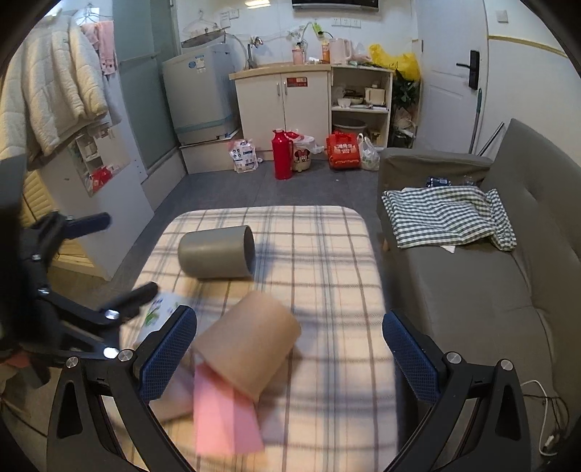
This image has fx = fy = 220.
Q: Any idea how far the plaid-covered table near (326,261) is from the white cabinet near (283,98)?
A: The segment joining the plaid-covered table near (326,261) and the white cabinet near (283,98) has a length of 1561 mm.
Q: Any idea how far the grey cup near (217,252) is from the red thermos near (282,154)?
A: The segment joining the grey cup near (217,252) and the red thermos near (282,154) has a length of 1305 mm.
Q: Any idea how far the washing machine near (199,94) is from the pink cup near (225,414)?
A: The segment joining the washing machine near (199,94) and the pink cup near (225,414) has a length of 1844 mm.
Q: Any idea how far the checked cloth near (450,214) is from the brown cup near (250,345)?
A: The segment joining the checked cloth near (450,214) and the brown cup near (250,345) has a length of 762 mm.
